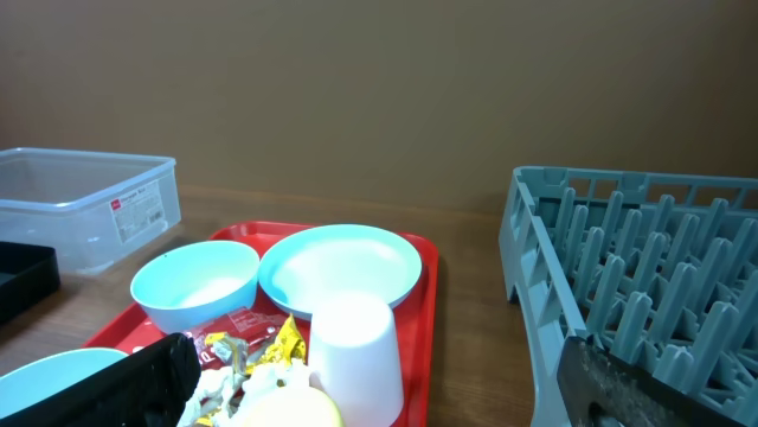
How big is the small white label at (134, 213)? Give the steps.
Actual size: about 7.0 cm
Edge pixels: (115, 222), (162, 201)
Size in pixels = sqrt((162 - 115)^2 + (222 - 201)^2) = 51 px
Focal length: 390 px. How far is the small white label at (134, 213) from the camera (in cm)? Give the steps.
Depth = focal length * actual size / size in pixels = 390 * 7.0 / 51 = 53.5 cm
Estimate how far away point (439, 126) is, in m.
0.575
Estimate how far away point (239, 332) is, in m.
0.323
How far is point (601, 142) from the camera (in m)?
0.534
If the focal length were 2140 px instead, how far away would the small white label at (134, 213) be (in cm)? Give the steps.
Depth = focal length * actual size / size in pixels = 2140 * 7.0 / 51 = 293.7 cm
